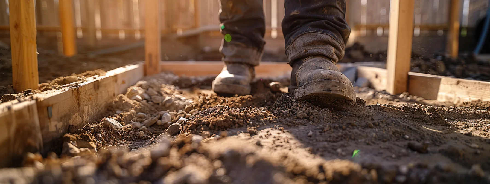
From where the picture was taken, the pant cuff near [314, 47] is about 80.3 cm away.
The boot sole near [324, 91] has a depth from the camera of 66.0 cm.
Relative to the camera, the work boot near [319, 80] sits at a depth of 67.7 cm.
